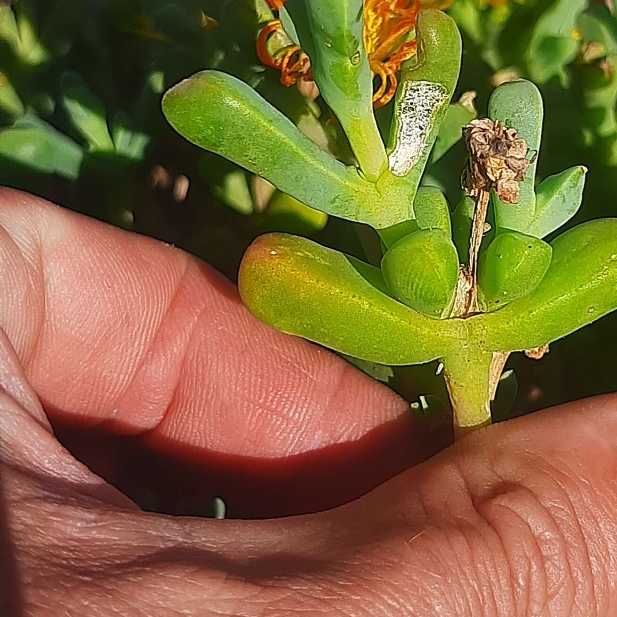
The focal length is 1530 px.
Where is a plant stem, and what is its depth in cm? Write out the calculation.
Location: (472, 388)
Opposite edges: (462, 437), (485, 352)
Size in the image = √((485 − 462)² + (437 − 352)²) = 88 px
Physical size ≈ 1.3 cm
Distance from the camera = focal length × physical size ÷ size in the image = 1530 × 1.3 ÷ 88 = 22.6 cm
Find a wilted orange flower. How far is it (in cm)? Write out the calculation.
Location: (378, 32)
Opposite edges: (260, 32), (412, 32)
Size in the image = 412 − 260 = 152 px
Physical size ≈ 2.5 cm
Distance from the camera = focal length × physical size ÷ size in the image = 1530 × 2.5 ÷ 152 = 25.2 cm
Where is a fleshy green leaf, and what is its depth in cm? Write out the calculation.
Location: (278, 151)
Opposite edges: (172, 88), (404, 220)
Size in the image = √((404 − 172)² + (220 − 88)²) = 267 px
Physical size ≈ 3.5 cm
Distance from the camera = focal length × physical size ÷ size in the image = 1530 × 3.5 ÷ 267 = 20.1 cm
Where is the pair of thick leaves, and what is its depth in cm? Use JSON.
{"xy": [418, 337], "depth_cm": 20.7}
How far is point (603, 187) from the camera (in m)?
0.282
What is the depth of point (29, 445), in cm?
21.5
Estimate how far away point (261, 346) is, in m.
0.278
